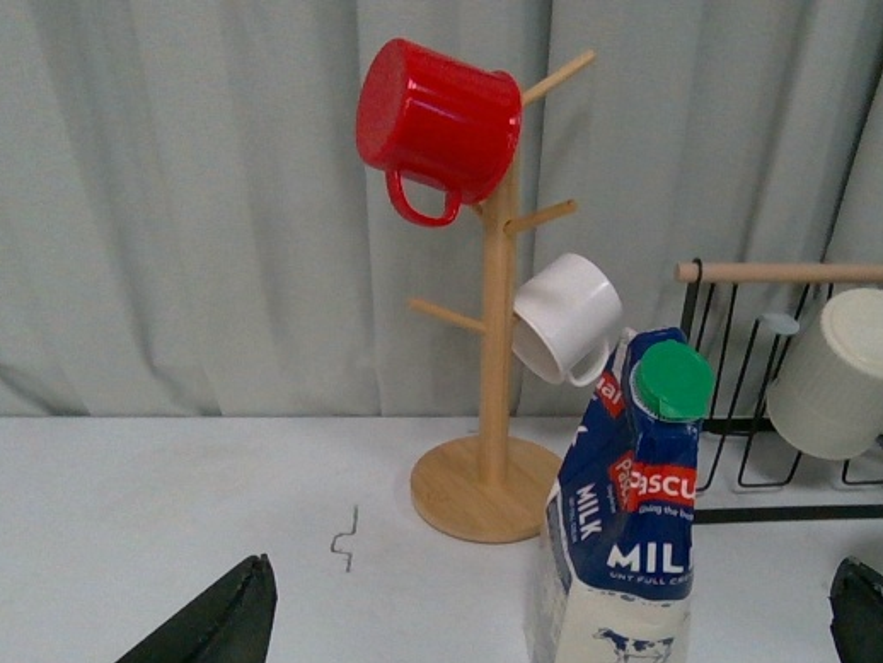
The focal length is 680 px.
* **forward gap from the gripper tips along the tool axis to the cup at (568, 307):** 14.2 inches
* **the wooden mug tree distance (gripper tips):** 16.7 inches
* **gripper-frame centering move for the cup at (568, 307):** 2.1 inches to the right and 3.8 inches down
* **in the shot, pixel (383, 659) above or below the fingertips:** below
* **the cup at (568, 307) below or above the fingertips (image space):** above
